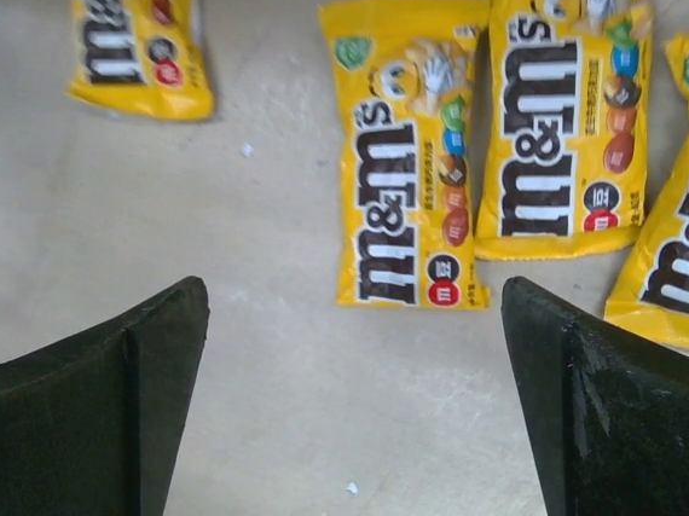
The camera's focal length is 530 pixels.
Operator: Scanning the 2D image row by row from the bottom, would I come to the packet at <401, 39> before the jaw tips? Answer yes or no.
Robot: no
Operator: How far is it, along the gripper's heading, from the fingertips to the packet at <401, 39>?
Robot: roughly 3.9 in
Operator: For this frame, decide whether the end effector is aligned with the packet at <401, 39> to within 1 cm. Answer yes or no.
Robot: no
